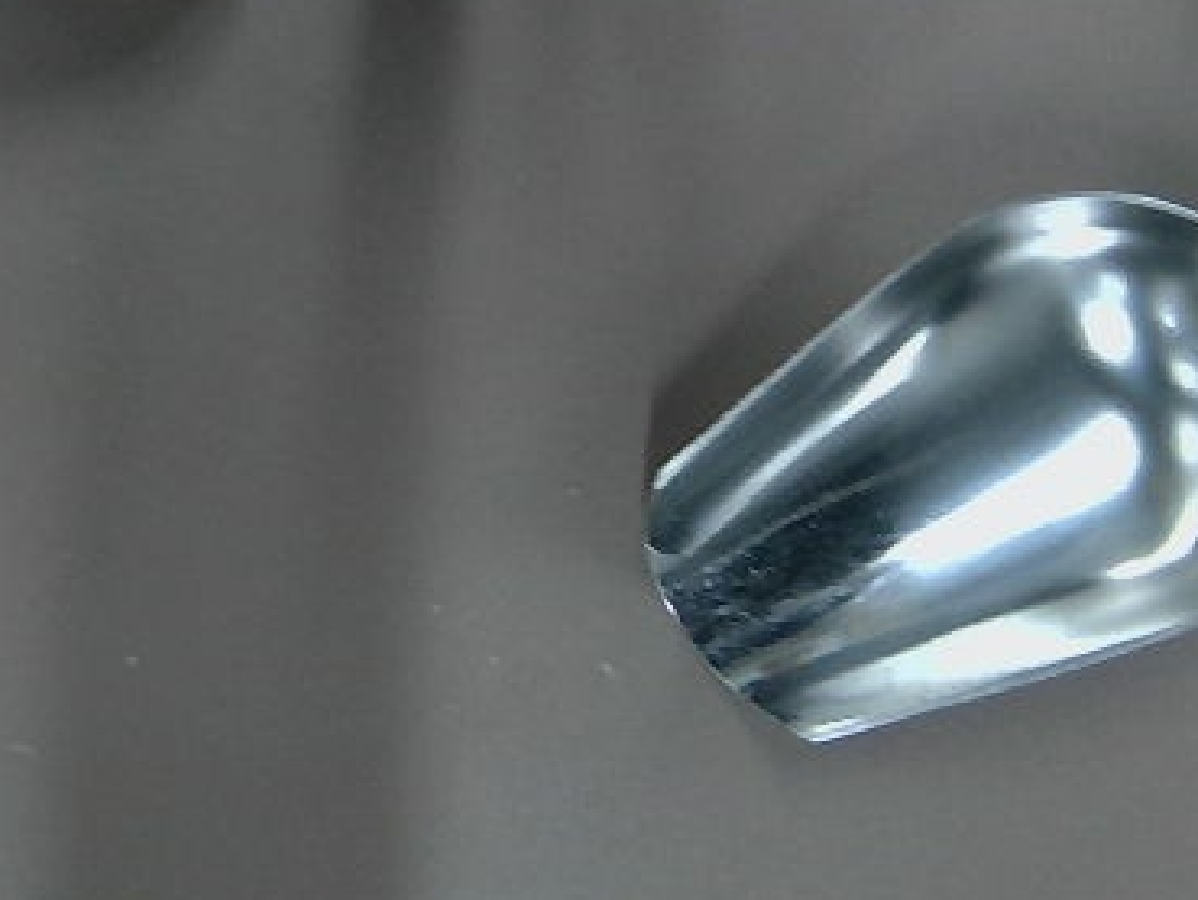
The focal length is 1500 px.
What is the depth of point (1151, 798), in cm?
34.7
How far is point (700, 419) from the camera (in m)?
0.36
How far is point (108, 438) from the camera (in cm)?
36.7
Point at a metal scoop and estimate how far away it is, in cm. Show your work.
Position in the image: (1063, 438)
Opposite edges: (1013, 205), (1147, 642)
Size in the image = √((1147 − 1013)² + (642 − 205)²) = 457 px
True size ≈ 9.8 cm
Distance = focal length × true size ÷ size in the image = 1500 × 9.8 ÷ 457 = 32.2 cm
